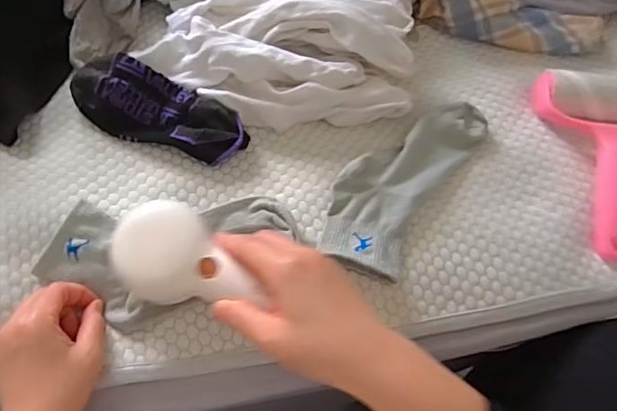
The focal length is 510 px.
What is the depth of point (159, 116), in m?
0.492
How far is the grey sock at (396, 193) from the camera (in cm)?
49.2
